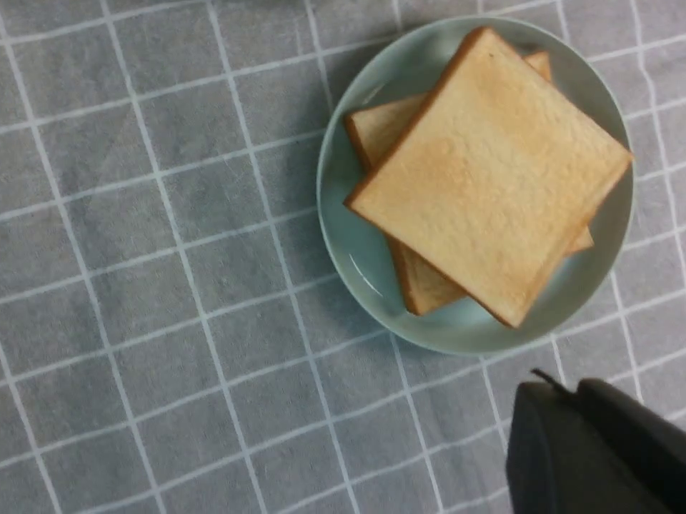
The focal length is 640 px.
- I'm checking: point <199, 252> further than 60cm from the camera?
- No
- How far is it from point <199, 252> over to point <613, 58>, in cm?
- 28.2cm
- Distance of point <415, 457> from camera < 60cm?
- Yes
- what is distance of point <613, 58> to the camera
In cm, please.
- 41.2cm
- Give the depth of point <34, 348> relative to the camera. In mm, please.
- 302mm
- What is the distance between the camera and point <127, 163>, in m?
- 0.314m
